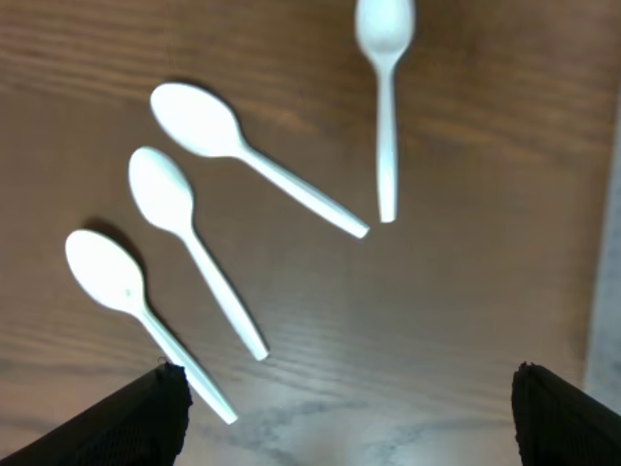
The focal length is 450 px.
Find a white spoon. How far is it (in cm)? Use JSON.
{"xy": [158, 183], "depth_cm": 30.8}
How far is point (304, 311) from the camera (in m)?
0.31
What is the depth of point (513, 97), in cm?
30.7
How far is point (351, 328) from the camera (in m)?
0.31
